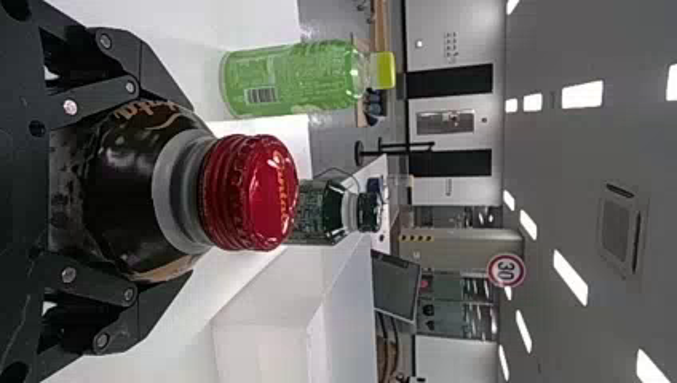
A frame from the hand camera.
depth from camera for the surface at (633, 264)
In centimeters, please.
323.6 centimeters

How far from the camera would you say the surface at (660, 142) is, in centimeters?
285.5 centimeters

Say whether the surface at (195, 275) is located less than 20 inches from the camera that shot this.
yep

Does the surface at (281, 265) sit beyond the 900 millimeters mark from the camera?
nope

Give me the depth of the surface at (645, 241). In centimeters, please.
306.2 centimeters

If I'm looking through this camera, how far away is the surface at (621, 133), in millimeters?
3398 millimeters

